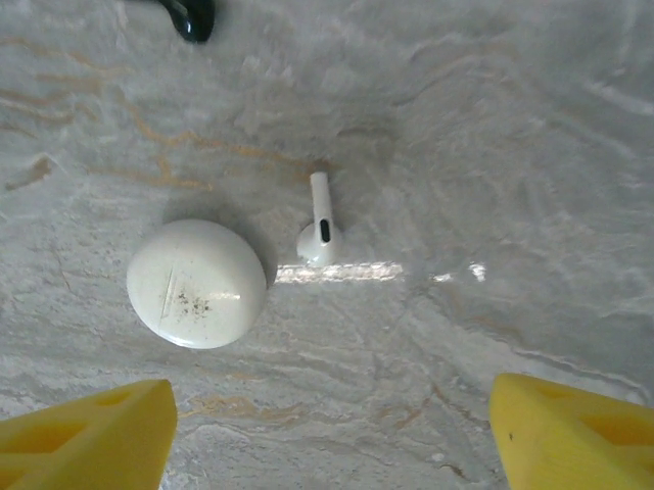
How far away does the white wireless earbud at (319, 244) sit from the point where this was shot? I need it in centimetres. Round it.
About 14cm from the camera.
